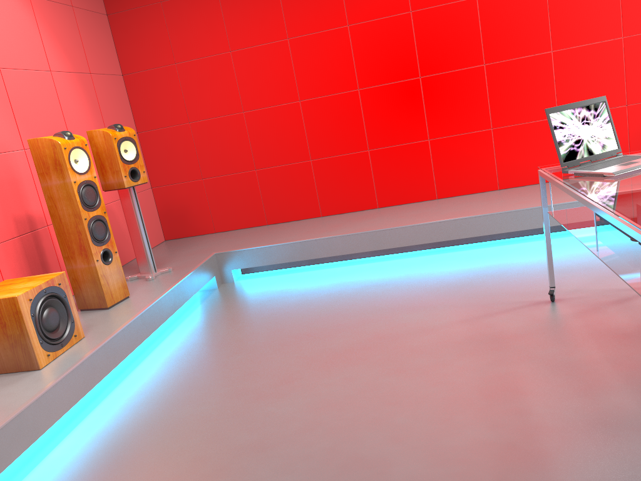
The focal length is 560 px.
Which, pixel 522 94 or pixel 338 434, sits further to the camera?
pixel 522 94

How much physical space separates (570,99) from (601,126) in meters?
2.05

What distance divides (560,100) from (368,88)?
1495 mm

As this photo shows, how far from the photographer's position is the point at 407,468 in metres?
1.77

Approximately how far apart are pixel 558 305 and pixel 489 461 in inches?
49.8

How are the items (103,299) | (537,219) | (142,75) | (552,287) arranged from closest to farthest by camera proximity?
1. (552,287)
2. (103,299)
3. (537,219)
4. (142,75)

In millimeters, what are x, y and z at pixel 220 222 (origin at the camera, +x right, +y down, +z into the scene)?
(-909, -161, 5021)

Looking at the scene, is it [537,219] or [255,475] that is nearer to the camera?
[255,475]

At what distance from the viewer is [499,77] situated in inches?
171

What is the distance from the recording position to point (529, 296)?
116 inches

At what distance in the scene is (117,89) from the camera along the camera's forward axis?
15.4 ft

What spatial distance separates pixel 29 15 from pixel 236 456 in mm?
3306

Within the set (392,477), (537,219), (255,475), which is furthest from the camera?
(537,219)

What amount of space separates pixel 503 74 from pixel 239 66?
2.13 m

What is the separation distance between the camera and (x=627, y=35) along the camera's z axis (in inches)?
162

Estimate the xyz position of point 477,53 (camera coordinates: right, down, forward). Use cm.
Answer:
(122, -145, 432)

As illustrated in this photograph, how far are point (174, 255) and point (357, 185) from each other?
1622mm

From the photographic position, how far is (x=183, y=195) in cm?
501

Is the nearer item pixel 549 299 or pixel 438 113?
pixel 549 299

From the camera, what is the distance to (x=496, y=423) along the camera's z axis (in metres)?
1.92

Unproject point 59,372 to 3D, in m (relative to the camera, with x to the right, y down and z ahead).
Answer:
(-1.16, 0.58, 2.45)

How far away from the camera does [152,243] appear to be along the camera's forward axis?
16.1 feet

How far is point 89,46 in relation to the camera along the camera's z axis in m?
4.38
